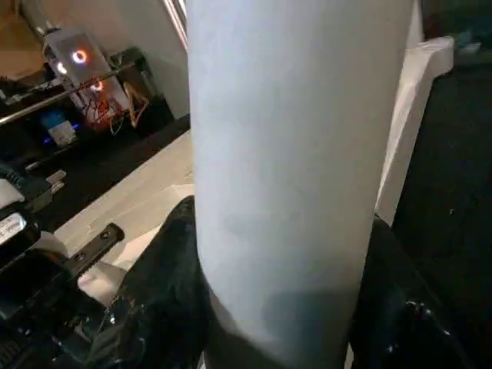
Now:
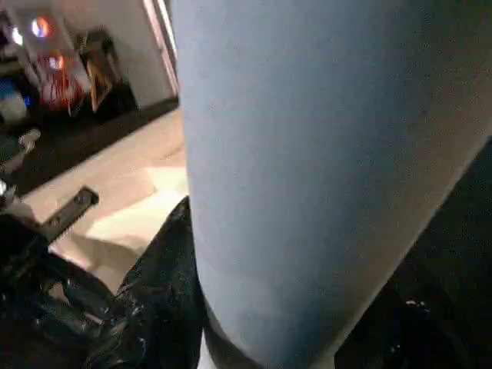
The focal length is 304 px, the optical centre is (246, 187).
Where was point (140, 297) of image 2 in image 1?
on the gripper
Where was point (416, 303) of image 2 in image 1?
on the gripper
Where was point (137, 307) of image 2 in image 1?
on the gripper
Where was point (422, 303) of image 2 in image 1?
on the gripper
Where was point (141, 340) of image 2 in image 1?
on the gripper
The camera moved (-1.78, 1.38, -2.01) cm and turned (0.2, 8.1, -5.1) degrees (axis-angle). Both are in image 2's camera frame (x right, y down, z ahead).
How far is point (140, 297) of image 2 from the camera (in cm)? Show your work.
Match in image 1: it moves with the camera, so can't triangulate
Depth ≈ 6.3 cm
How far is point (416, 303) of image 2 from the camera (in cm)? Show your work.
Match in image 1: it moves with the camera, so can't triangulate
Depth ≈ 6.3 cm
